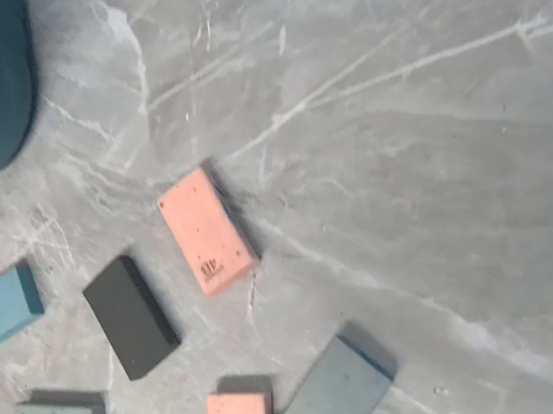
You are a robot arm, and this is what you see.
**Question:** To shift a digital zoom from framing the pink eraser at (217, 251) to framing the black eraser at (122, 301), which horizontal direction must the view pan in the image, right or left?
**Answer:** Left.

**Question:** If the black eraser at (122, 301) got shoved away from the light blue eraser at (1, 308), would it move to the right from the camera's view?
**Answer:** Yes.

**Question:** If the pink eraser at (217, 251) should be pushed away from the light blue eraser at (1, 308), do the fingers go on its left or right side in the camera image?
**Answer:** Left.

